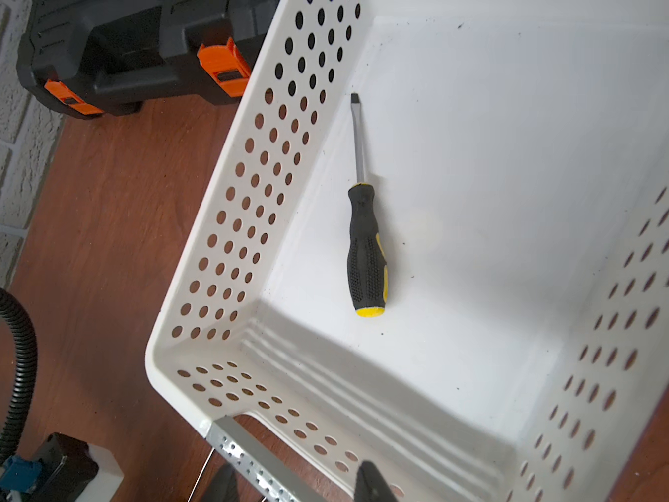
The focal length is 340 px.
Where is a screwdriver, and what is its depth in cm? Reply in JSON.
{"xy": [366, 253], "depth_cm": 20.9}
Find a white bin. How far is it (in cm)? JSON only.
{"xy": [577, 133], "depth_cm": 18.2}
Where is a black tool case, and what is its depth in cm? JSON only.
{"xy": [114, 52], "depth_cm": 33.7}
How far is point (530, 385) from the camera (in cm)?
18.0
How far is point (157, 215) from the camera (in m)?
0.344
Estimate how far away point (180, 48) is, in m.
0.248
